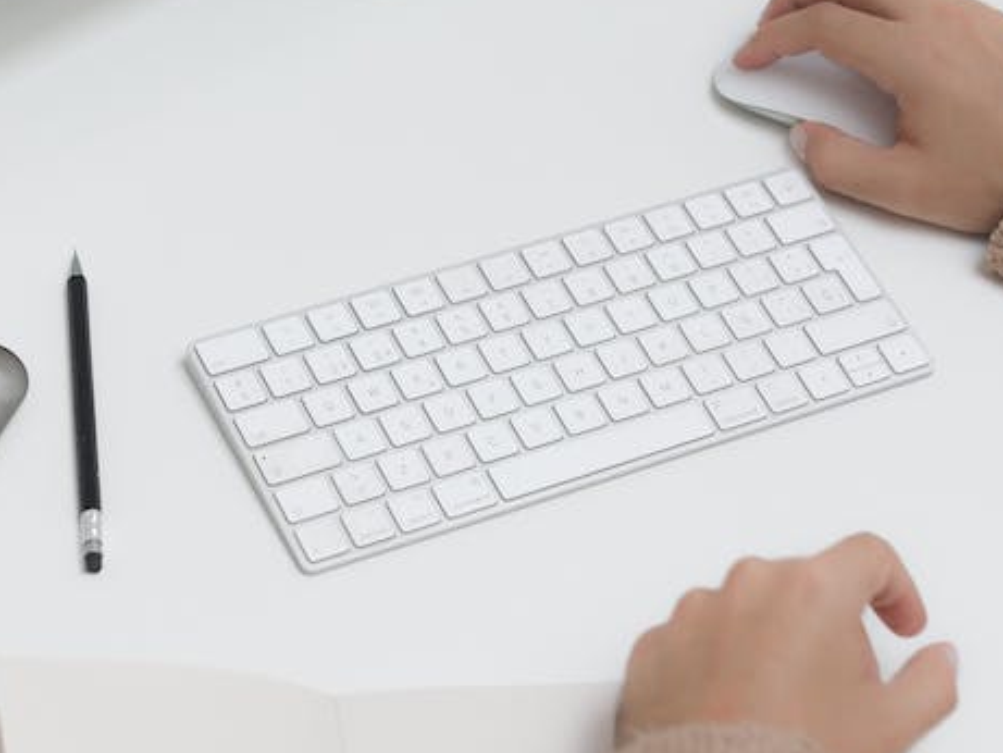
The white wireless keyboard — how long is it?
Approx. 0.26 m.

